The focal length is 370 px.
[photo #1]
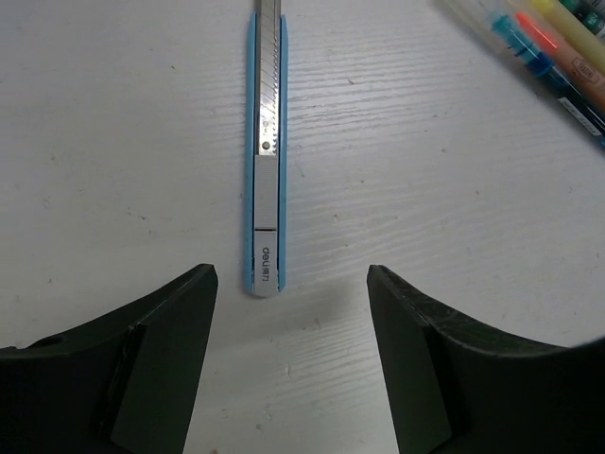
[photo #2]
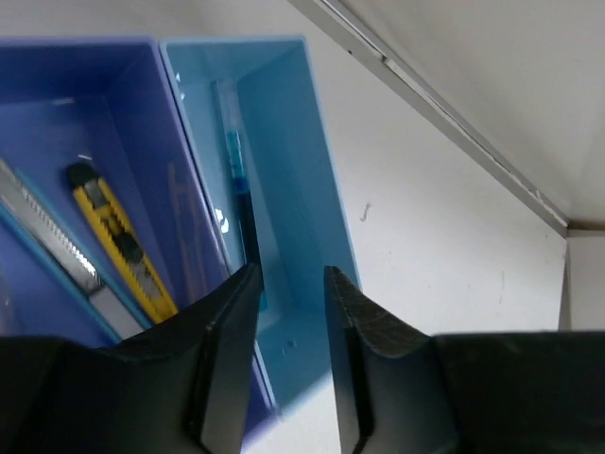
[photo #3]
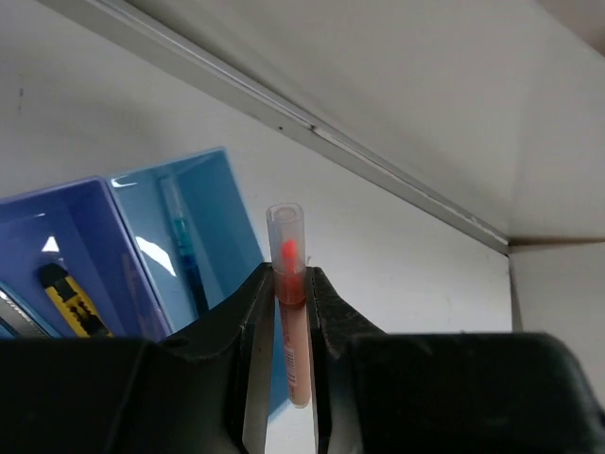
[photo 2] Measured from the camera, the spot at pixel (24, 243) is 6.4 in away.
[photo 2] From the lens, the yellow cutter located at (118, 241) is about 7.2 in away.
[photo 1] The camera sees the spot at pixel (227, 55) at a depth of 6.5 in.
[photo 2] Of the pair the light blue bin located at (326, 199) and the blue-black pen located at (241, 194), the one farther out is the blue-black pen.
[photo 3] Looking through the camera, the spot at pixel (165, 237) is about 10.4 in away.
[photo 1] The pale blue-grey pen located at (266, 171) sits 6.7 in from the camera.
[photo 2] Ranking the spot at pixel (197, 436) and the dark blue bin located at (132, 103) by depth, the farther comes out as the dark blue bin located at (132, 103).
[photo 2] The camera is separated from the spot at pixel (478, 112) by 16.3 in.
